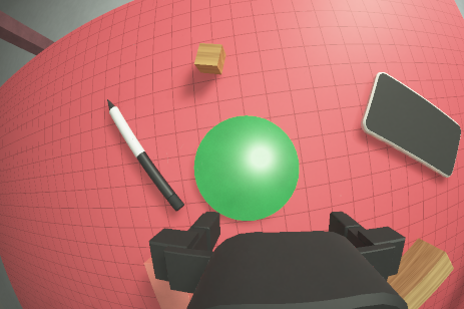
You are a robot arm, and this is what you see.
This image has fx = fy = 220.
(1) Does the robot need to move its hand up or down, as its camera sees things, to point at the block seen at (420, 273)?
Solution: It has to go down to point at the block seen at (420, 273).
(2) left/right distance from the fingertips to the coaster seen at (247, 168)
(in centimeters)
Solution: 2.3 centimeters to the left or so.
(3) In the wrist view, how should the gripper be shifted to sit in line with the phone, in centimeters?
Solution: You'd go 14.4 centimeters to the right and 7.9 centimeters up.
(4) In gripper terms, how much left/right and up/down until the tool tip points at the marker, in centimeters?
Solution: Correction is 12.0 centimeters to the left and 4.6 centimeters up.
